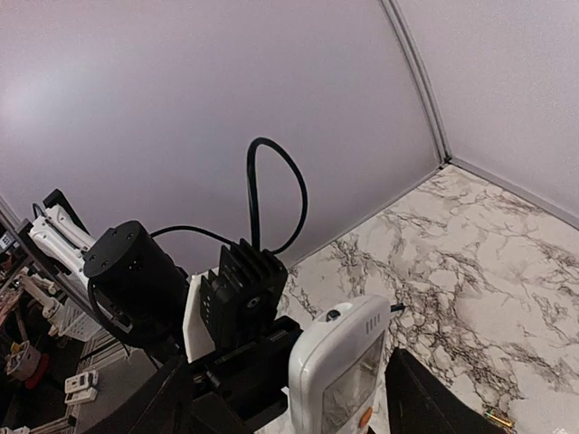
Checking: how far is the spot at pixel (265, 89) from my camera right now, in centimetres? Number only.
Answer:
61.1
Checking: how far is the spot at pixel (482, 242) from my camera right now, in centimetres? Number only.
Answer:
48.1
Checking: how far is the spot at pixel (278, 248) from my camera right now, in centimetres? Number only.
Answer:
76.1
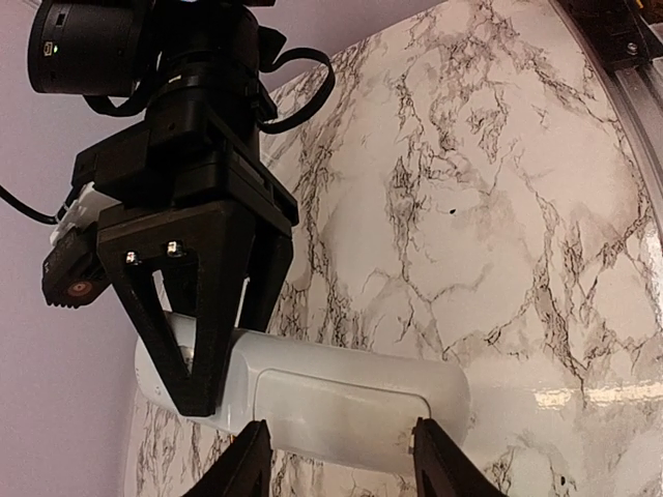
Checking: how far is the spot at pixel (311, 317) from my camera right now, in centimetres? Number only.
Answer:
33.2
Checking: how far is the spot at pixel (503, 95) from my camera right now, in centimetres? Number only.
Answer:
28.9
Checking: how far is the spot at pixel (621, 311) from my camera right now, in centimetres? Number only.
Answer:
16.8
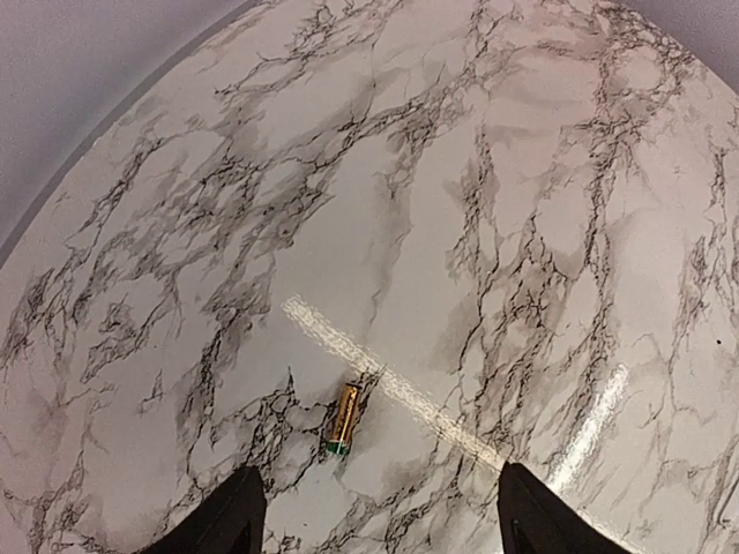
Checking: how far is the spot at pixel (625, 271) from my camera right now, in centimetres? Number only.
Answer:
25.3
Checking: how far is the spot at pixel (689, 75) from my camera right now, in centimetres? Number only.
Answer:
32.4
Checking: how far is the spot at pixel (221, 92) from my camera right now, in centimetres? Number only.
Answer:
28.8
